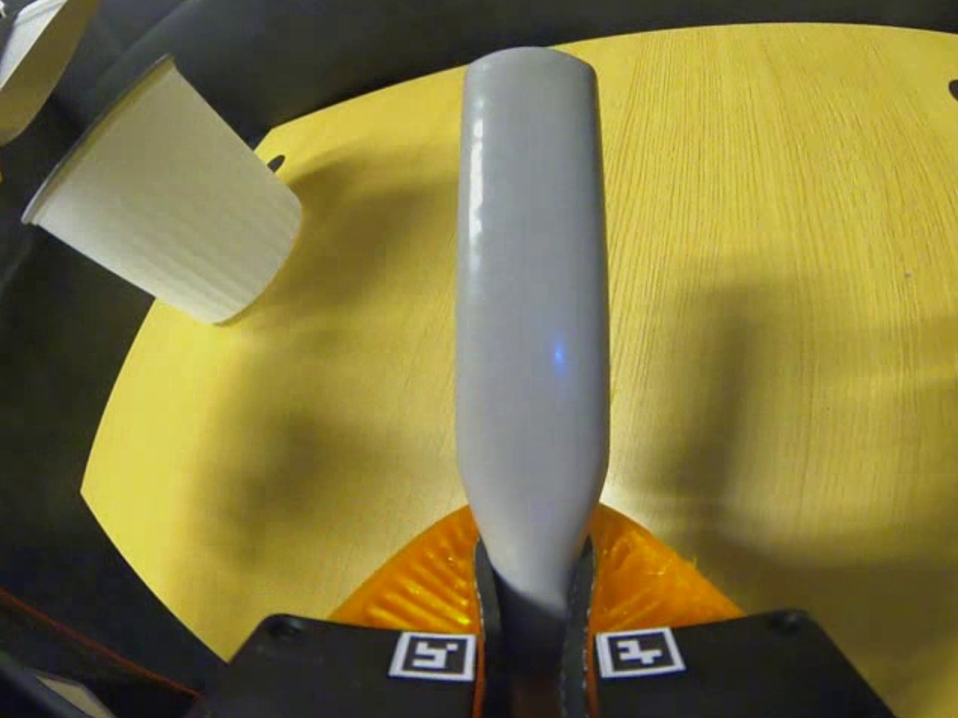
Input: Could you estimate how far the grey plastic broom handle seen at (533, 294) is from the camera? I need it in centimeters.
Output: 9.8
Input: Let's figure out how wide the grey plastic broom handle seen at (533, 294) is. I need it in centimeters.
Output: 3.1
